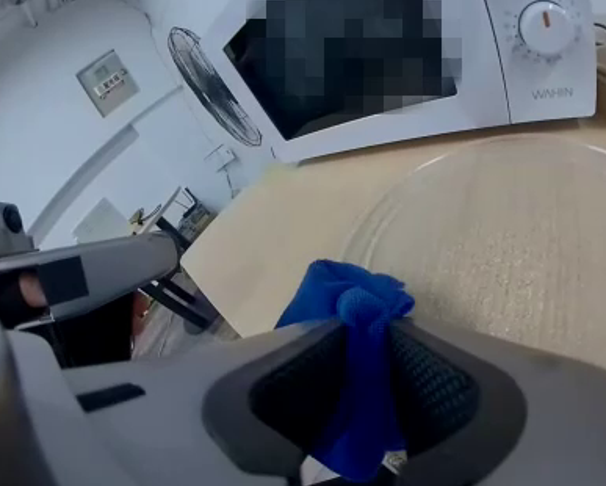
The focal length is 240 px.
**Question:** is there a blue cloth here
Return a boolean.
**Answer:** true

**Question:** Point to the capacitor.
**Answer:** no capacitor visible

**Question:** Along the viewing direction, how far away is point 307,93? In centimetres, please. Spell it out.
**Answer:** twenty-seven centimetres

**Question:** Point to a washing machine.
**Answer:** washing machine not found

